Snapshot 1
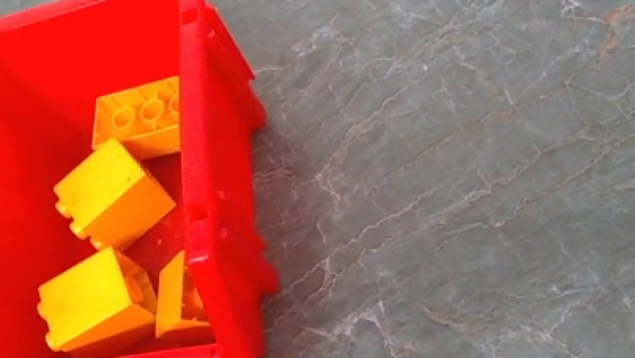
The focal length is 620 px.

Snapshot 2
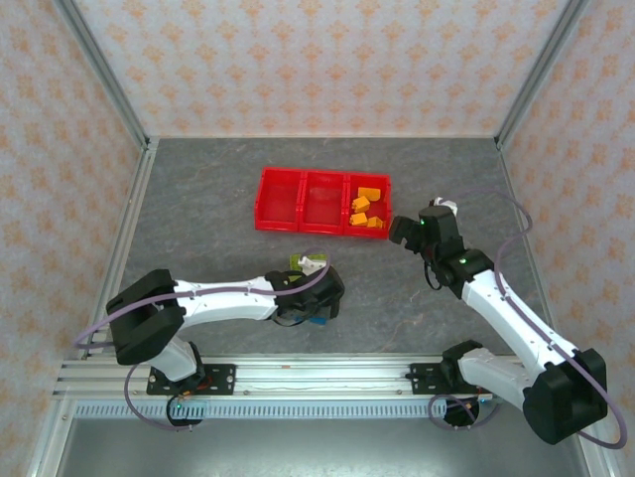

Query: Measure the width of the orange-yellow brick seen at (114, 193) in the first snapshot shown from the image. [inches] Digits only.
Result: 1.7
